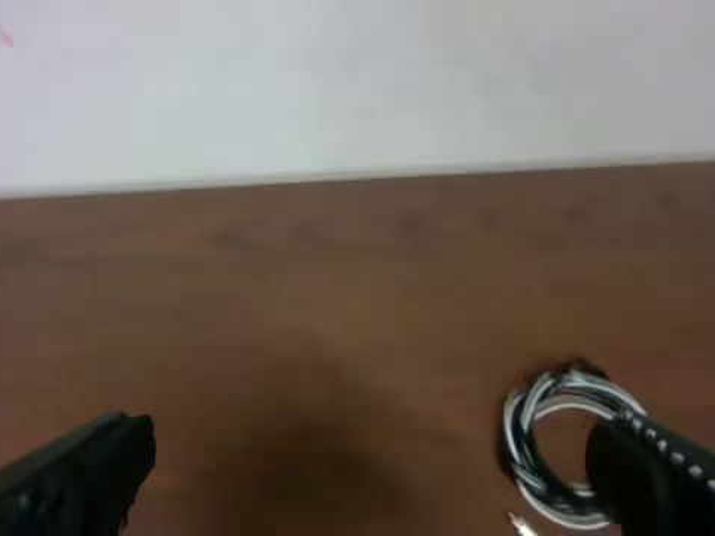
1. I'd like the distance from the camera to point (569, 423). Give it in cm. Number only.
36.3
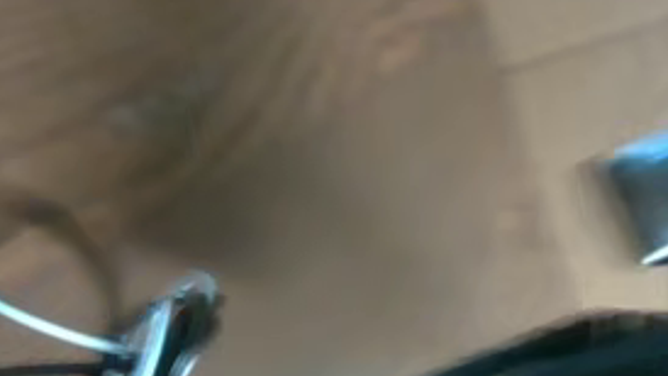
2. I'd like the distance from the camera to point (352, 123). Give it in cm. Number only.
53.4
